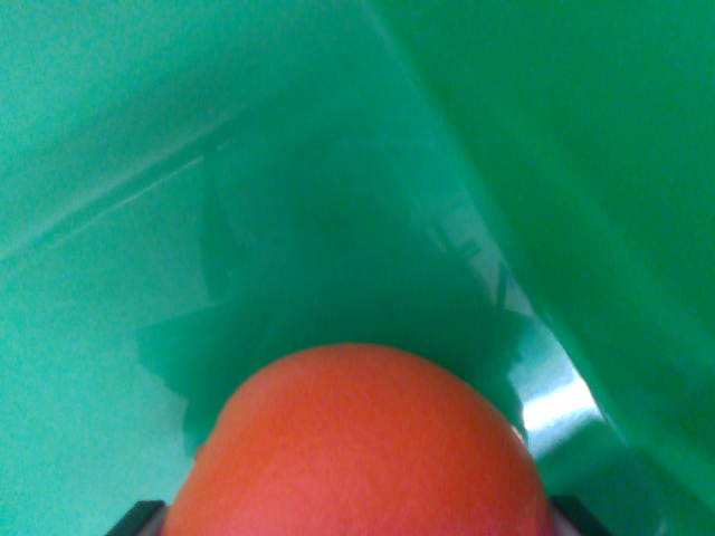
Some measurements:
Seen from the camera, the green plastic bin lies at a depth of 152 mm.
